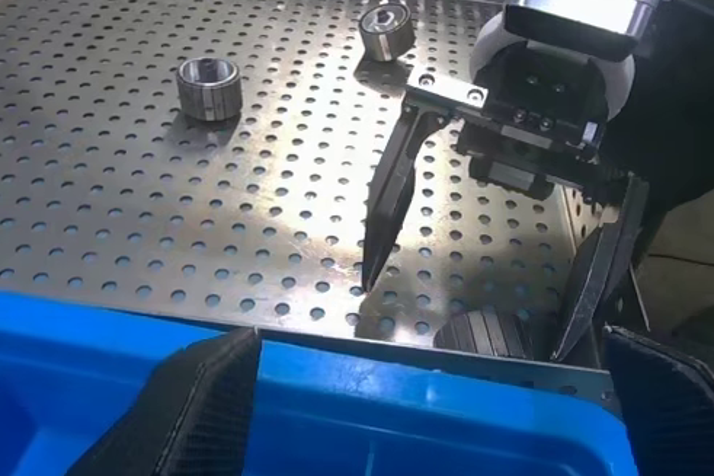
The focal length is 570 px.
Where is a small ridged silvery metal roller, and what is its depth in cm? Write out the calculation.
Location: (210, 82)
Endpoints: (179, 91), (240, 87)
Apparent size = √((240 − 179)² + (91 − 87)²) = 61 px
Real size ≈ 3.5 cm
Depth = focal length × real size / apparent size = 570 × 3.5 / 61 = 32.7 cm
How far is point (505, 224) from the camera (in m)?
0.298
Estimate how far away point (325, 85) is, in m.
0.379
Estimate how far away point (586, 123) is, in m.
0.207
